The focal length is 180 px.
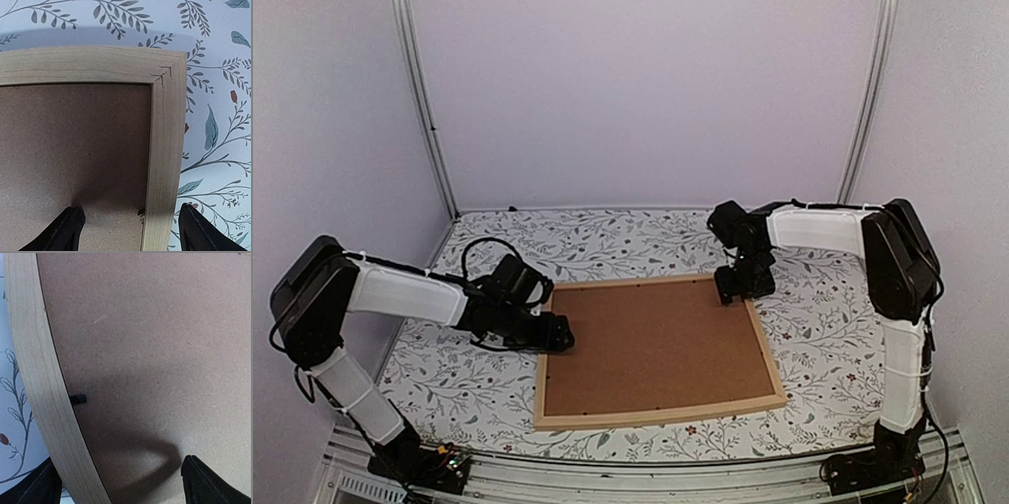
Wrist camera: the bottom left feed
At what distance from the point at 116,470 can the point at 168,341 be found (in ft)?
0.270

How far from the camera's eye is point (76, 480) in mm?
75

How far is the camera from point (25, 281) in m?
0.067

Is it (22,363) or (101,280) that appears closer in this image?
(22,363)

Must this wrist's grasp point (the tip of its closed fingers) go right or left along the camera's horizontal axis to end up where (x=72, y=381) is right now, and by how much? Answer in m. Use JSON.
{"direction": "left", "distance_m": 0.026}

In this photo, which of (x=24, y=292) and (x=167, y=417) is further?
(x=167, y=417)

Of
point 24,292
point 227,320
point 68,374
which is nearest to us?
point 24,292

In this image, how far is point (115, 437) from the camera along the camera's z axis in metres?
0.095

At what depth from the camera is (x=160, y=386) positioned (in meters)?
0.102

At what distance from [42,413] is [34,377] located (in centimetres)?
1.6

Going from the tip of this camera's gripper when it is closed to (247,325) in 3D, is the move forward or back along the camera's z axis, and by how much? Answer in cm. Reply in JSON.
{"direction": "forward", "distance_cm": 3.0}

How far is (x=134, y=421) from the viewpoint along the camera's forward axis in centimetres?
9.8

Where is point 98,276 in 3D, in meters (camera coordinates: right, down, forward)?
(-0.016, -0.060, 0.092)

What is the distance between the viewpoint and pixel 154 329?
3.98 inches

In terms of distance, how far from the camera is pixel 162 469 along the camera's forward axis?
0.338 ft

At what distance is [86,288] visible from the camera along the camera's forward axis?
3.57 inches

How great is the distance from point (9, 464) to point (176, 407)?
0.111 metres

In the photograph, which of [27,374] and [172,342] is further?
[172,342]

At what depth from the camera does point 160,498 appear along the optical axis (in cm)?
10.3

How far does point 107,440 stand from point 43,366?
5.2cm

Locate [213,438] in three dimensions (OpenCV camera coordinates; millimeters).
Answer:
(63, 43, 113)

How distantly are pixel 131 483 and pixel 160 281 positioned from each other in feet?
0.423

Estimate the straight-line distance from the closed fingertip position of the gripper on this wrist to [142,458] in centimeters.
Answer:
1.3

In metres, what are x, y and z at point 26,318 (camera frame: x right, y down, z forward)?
(-0.044, -0.026, 0.068)

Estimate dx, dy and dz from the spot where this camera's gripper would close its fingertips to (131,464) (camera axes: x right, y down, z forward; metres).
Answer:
(0.005, 0.000, 0.003)

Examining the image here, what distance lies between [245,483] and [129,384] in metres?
0.155

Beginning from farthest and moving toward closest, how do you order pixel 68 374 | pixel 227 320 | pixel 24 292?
pixel 227 320 > pixel 68 374 > pixel 24 292
